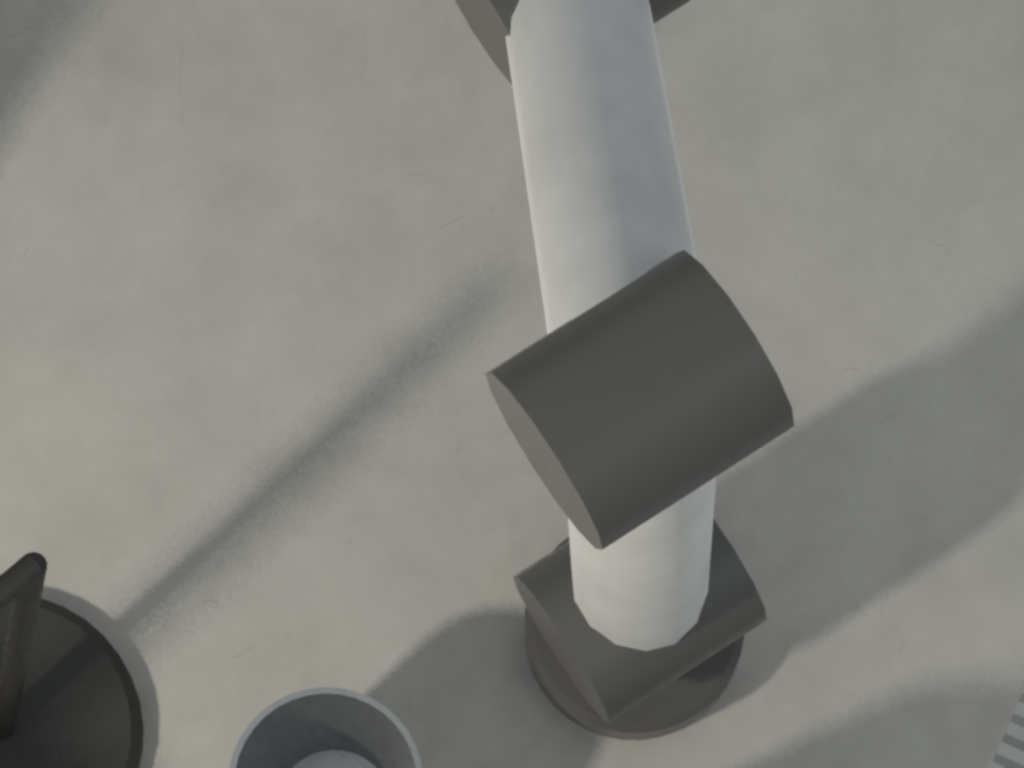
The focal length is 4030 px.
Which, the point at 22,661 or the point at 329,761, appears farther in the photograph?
the point at 329,761

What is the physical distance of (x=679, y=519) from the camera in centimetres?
163.4

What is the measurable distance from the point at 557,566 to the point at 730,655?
13.2 centimetres

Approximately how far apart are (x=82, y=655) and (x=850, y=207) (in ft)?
1.472

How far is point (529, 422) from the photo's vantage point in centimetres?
152.8

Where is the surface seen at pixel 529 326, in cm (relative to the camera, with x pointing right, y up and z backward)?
(0.9, 2.9, -203.7)

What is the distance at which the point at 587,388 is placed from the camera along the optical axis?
1521 millimetres

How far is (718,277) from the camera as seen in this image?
204.3 cm

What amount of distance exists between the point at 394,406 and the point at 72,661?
0.675 feet

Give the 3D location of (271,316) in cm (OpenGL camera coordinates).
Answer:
(-12.1, 3.4, -203.8)

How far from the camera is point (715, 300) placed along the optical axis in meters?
1.529

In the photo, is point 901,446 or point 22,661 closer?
point 22,661

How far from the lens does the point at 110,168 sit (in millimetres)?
2055

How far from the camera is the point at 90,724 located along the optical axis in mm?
1974

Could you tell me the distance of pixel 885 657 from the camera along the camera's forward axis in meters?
2.001

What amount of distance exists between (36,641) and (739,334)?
0.577 meters

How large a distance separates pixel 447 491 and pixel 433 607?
0.059m

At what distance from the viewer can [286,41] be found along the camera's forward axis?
2070 mm

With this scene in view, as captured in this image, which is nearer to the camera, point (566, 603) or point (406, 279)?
point (566, 603)

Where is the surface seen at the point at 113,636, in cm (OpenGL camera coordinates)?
(-19.8, -12.5, -200.2)

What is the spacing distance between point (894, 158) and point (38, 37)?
443 mm
